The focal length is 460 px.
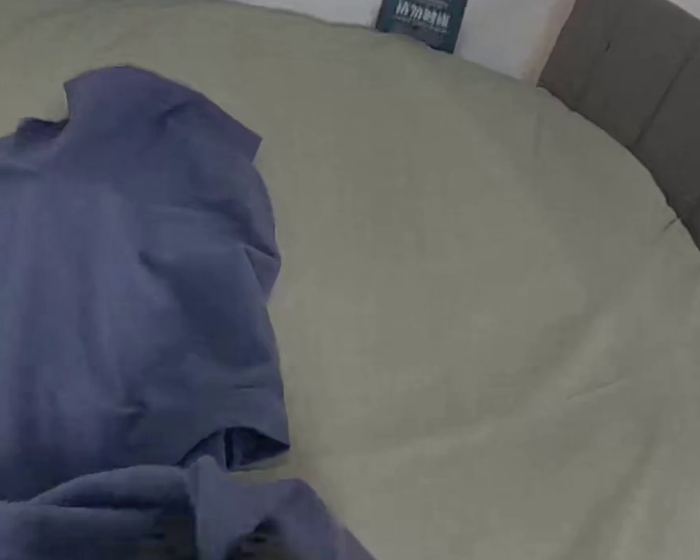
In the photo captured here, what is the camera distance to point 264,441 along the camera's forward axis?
0.594 feet

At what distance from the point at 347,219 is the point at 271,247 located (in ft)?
0.274

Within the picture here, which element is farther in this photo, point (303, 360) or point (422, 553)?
point (303, 360)

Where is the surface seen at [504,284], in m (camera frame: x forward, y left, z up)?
(0.336, -0.117, -0.002)

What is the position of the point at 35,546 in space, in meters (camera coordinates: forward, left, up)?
(0.109, 0.100, -0.091)

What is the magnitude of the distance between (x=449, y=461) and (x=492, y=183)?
295mm

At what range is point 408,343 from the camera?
0.267 m

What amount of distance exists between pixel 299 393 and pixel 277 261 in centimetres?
8.0

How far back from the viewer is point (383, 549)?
0.184 metres

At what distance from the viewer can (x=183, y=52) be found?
46.2 centimetres

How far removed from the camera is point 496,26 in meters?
0.885

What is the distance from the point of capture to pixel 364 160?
0.391m

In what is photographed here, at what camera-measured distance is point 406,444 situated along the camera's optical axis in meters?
0.223

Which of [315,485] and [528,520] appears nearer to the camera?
[315,485]

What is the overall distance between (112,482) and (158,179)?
0.193 m

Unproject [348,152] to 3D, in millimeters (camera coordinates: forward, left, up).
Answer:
(392, -2, 110)

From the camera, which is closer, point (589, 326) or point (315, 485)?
point (315, 485)

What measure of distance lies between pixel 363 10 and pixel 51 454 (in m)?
0.915

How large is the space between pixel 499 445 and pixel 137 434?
0.629 ft

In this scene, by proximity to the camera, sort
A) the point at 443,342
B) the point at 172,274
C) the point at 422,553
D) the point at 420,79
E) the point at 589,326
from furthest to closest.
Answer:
the point at 420,79, the point at 589,326, the point at 443,342, the point at 172,274, the point at 422,553

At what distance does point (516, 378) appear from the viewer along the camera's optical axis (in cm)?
27.9

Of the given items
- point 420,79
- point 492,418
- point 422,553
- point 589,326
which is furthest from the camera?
point 420,79

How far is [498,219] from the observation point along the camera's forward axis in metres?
0.395
